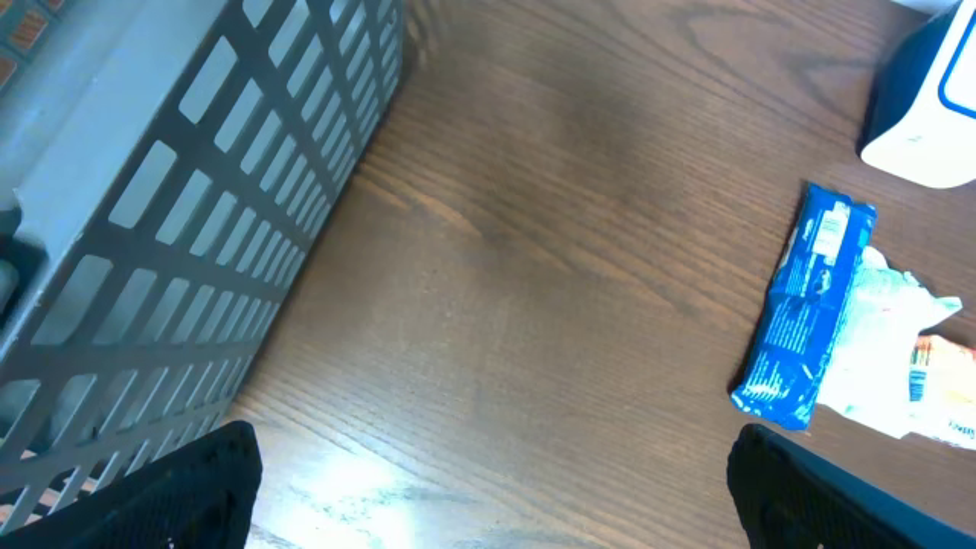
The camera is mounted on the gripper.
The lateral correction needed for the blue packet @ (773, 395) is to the right.
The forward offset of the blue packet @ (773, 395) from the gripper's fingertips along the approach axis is 22cm.
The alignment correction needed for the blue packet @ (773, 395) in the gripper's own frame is 21cm to the right and 17cm down.
